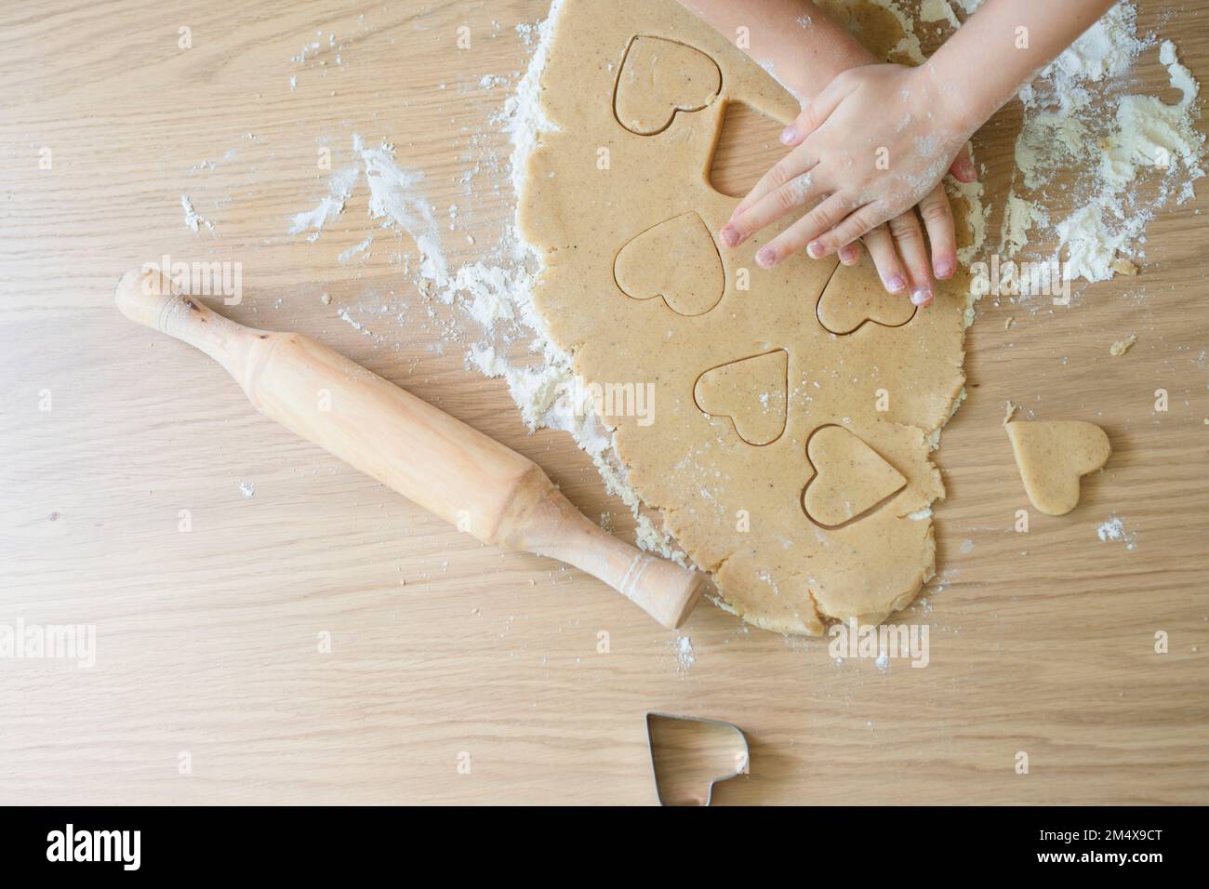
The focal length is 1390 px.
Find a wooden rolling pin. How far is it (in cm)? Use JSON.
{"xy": [411, 445], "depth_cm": 76.1}
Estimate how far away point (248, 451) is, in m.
0.811
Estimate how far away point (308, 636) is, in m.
0.797
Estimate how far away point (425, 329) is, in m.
0.812
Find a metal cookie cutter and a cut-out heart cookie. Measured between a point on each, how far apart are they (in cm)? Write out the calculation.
Metal cookie cutter: pixel (706, 723), depth ≈ 77.4 cm
Cut-out heart cookie: pixel (845, 478), depth ≈ 77.0 cm
Offset across the image ≈ 15.6 cm
Depth offset = 77.4 - 77.0 = 0.4 cm
Straight-line distance = √(offset across the image² + depth offset²) = √(15.6² + 0.4²) = 15.6 cm
